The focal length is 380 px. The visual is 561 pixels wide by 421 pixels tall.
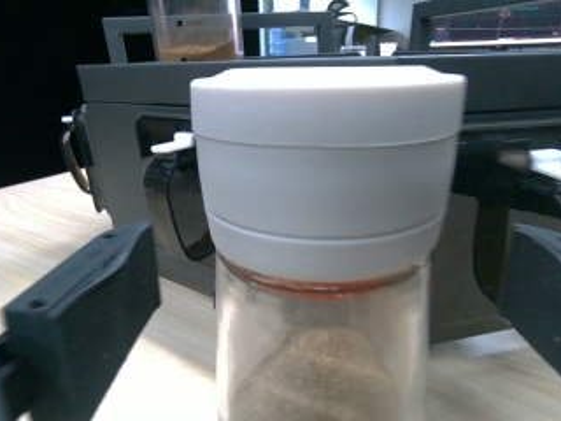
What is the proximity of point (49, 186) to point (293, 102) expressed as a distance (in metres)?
0.507

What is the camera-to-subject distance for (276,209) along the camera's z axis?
7.0 cm

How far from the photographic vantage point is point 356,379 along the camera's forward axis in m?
0.085

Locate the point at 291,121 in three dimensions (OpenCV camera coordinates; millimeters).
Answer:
(2, -15, 64)

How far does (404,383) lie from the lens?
0.299ft

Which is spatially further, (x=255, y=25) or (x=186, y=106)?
(x=255, y=25)

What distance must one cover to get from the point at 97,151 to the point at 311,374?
0.747ft

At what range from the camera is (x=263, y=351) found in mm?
87

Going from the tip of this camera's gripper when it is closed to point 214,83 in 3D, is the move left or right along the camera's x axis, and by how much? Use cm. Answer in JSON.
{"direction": "left", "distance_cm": 2.5}

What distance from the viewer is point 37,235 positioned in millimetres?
344

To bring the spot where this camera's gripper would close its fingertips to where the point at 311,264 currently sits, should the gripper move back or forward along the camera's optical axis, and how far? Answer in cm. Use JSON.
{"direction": "back", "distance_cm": 4.0}

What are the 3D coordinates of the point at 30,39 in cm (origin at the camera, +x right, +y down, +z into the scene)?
(-79.0, -54.2, 122.2)

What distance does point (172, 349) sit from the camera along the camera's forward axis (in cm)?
20.5

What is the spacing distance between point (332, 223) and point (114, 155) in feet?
0.700

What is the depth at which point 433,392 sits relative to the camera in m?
0.173

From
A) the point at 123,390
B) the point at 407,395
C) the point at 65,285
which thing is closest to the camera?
the point at 65,285

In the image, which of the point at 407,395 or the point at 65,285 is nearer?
the point at 65,285

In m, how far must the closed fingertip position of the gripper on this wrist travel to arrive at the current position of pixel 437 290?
0.080

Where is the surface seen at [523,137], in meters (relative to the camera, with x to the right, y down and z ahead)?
(0.093, -0.028, 0.143)

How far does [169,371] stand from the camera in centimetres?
19.2

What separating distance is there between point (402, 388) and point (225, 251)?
0.054 metres

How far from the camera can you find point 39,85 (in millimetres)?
1263

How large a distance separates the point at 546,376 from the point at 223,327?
173 millimetres

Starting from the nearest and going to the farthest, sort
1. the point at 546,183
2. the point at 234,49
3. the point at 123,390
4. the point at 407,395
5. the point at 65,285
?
the point at 65,285
the point at 407,395
the point at 546,183
the point at 123,390
the point at 234,49

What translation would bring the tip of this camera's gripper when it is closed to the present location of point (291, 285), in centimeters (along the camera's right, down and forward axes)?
(-1.0, 0.8, -3.6)

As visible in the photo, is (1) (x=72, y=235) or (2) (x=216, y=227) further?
(1) (x=72, y=235)

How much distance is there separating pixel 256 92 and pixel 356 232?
3.0cm
